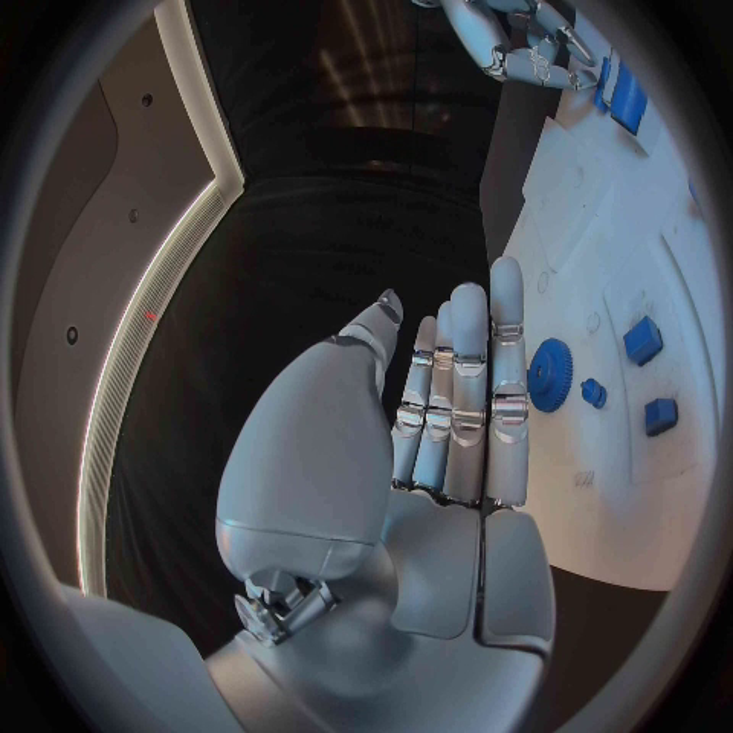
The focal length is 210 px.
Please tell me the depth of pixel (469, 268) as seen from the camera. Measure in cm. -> 81.1 centimetres
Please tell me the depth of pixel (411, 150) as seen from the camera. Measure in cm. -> 88.6 centimetres
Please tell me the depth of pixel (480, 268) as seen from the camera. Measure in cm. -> 80.4 centimetres
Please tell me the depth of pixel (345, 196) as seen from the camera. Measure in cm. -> 98.3 centimetres
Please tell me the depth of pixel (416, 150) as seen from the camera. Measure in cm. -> 87.9 centimetres
